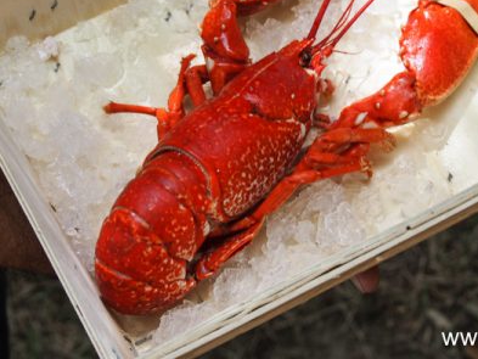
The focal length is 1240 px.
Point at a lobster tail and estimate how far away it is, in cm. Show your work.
Location: (152, 236)
Opposite edges: (124, 312), (183, 155)
Span in pixels = √((183 - 124)² + (312 - 155)²) = 168 px
True span ≈ 9.6 cm
Depth = focal length · true span / span in pixels = 1240 · 9.6 / 168 = 70.9 cm
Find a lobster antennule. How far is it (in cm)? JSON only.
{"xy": [329, 39], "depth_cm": 80.6}
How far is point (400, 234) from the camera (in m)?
0.681
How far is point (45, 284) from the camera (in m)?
0.911
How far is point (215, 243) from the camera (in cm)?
75.0
